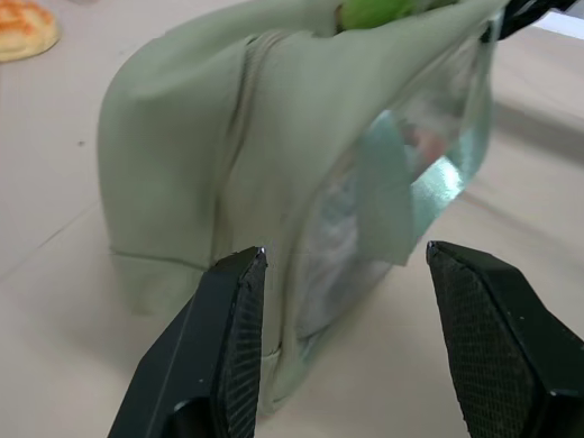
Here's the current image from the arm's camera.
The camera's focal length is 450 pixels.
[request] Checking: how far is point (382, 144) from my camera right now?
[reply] ~5 inches.
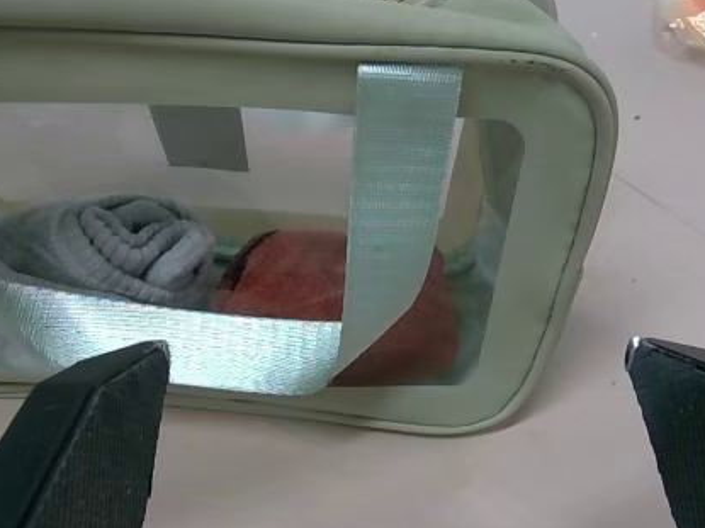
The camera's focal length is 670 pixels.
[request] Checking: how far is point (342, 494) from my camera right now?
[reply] ~9 inches.
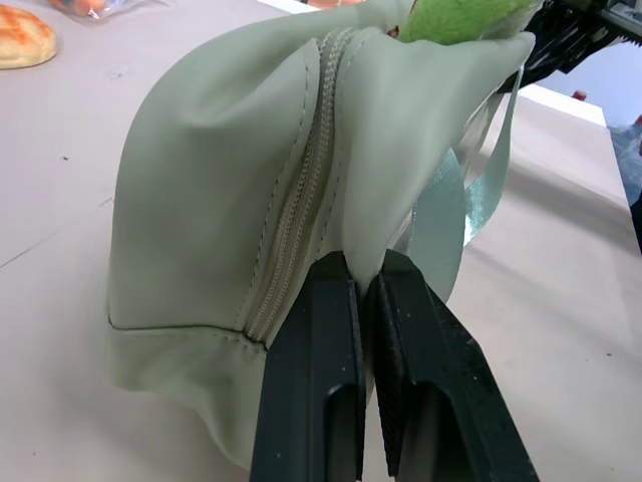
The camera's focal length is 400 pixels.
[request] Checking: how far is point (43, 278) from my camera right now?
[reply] ~9 inches.
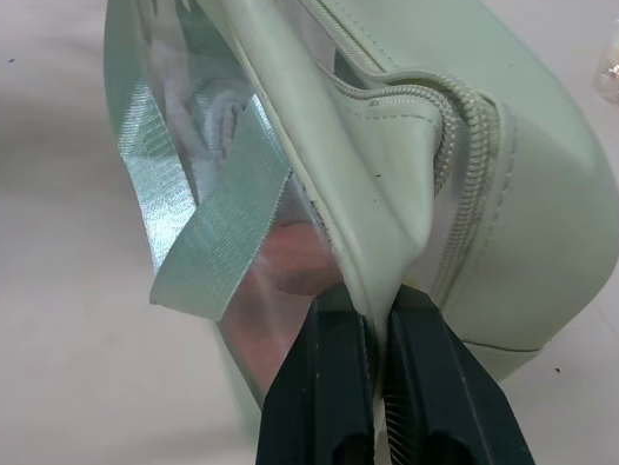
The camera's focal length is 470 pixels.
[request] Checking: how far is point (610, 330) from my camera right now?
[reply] ~9 inches.
